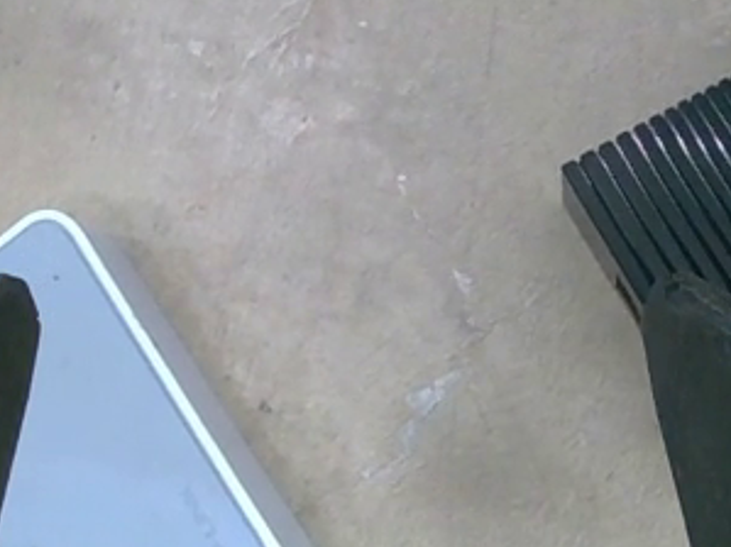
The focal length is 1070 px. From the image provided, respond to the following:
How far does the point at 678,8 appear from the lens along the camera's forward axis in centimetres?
23.9

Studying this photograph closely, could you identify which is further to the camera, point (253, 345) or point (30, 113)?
point (30, 113)

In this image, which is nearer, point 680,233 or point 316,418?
point 680,233

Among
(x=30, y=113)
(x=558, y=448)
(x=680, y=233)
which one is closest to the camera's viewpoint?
(x=680, y=233)

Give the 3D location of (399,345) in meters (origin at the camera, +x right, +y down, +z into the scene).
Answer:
(0.007, 0.016, 0.239)

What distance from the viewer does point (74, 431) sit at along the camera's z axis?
0.23m

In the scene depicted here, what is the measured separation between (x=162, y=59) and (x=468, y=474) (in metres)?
0.13

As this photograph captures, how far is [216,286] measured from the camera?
252mm

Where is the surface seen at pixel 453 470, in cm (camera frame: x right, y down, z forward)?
(1.9, 4.2, 23.1)

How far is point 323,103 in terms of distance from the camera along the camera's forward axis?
0.26m

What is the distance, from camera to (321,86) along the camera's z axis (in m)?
0.26

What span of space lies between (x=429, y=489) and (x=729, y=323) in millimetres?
117

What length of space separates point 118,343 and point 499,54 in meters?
0.11

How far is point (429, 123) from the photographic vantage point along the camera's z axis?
24.8 cm

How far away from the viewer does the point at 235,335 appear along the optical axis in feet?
0.81

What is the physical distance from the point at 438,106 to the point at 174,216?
69 millimetres

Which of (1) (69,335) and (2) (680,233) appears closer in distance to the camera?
(2) (680,233)

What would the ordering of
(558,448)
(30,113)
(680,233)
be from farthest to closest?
(30,113)
(558,448)
(680,233)

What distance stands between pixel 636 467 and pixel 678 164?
0.208ft

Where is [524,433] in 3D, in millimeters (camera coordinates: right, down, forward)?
(33, 33, 229)

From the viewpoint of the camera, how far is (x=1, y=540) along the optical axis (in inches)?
8.96

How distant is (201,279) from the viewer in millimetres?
253

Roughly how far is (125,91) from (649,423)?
149 millimetres
